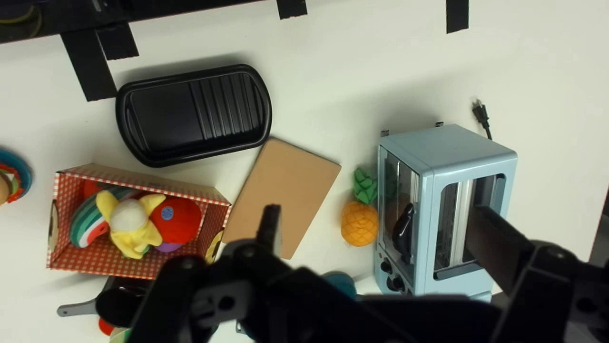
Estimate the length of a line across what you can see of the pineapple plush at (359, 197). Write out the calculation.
True size ≈ 16.6 cm
Opposite edges: (359, 169), (359, 246)
Size in pixels = 246 - 169 = 77 px
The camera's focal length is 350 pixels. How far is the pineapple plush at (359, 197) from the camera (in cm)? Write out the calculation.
Distance from the camera = focal length * true size / size in pixels = 350 * 16.6 / 77 = 75.5 cm
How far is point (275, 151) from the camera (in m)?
0.69
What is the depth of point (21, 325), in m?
0.72
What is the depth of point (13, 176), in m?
0.57
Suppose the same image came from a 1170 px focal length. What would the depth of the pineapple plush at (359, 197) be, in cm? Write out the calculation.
Distance from the camera = focal length * true size / size in pixels = 1170 * 16.6 / 77 = 252.2 cm
